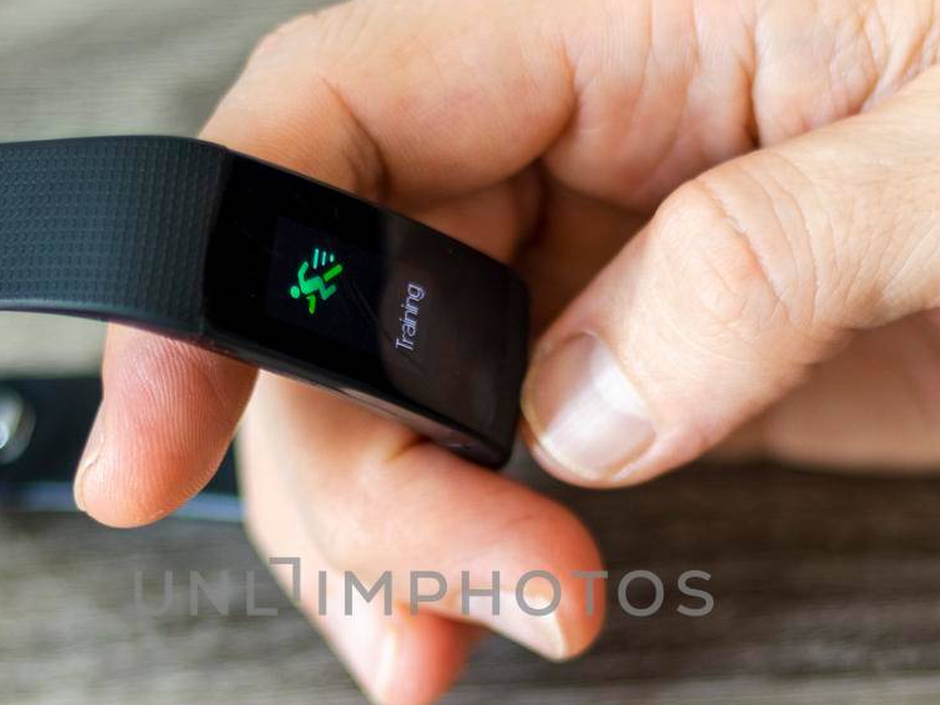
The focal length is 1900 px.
Q: Kindly provide the distance between the black wristband seen at column 166, row 281 and the tracker display screen seen at column 364, row 301.
A: 0.026m
Q: Let me know the length of the tracker display screen.
A: 0.039m
Q: Width across the tracker display screen, please.
A: 0.021m
Q: Give me the range from the camera to the black wristband.
A: 0.202m
Q: Let me know the depth of the tracker display screen.
A: 0.217m
